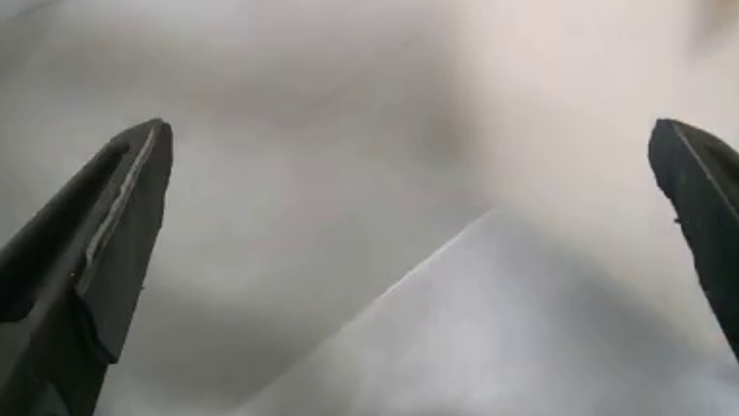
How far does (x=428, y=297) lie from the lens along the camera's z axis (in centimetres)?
99.8

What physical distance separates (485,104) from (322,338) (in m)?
0.480

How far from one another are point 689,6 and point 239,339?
74.2 cm

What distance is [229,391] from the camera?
0.990 meters

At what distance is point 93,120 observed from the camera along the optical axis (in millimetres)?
655

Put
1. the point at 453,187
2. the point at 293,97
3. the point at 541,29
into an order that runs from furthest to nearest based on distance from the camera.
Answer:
the point at 453,187, the point at 293,97, the point at 541,29

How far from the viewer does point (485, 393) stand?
2.901 ft

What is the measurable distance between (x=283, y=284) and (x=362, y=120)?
269mm

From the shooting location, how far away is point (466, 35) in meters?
0.720

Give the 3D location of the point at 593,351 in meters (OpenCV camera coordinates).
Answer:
(0.304, 0.193, 0.866)

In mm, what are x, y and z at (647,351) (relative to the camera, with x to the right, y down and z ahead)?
(368, 188, 845)

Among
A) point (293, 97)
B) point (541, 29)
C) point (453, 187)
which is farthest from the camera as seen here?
point (453, 187)

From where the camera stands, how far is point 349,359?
1002 millimetres

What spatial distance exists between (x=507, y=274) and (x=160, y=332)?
50.7cm

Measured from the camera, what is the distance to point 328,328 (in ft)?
3.406

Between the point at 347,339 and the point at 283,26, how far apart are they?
0.519m

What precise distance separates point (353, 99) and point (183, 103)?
231mm

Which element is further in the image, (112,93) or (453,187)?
(453,187)

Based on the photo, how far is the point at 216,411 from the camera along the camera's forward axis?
3.270ft

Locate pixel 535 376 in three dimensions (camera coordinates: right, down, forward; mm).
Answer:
(226, 227, 872)

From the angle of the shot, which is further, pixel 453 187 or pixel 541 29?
pixel 453 187

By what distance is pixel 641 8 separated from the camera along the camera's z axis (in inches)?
18.62

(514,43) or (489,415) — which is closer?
(514,43)
